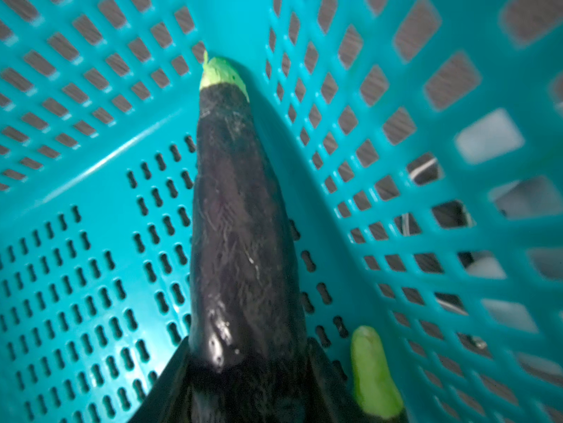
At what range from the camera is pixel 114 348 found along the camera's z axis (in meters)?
0.111

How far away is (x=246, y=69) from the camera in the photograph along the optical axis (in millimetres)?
105

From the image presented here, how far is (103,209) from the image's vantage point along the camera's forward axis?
4.60 inches

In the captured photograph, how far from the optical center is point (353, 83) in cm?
6.4

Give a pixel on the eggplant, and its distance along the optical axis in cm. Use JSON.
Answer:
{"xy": [240, 219], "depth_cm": 7.1}

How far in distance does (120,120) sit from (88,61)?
0.092ft

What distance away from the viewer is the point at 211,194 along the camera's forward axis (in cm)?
7.4

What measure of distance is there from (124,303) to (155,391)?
7.6 centimetres

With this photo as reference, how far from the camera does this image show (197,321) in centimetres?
6.4

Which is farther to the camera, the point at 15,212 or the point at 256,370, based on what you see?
the point at 15,212

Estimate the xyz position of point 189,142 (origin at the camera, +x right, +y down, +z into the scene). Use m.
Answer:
(-0.049, -0.034, 0.121)

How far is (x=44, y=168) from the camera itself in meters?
0.108

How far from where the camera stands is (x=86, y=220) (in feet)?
0.383

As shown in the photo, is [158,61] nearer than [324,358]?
No

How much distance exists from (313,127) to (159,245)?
90mm

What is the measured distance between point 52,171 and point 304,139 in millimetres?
128

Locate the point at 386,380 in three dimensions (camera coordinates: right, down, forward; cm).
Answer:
(3.8, 5.8, 9.1)

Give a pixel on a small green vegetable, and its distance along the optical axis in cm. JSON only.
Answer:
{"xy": [372, 374], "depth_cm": 9.1}

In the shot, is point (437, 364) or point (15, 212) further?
point (15, 212)
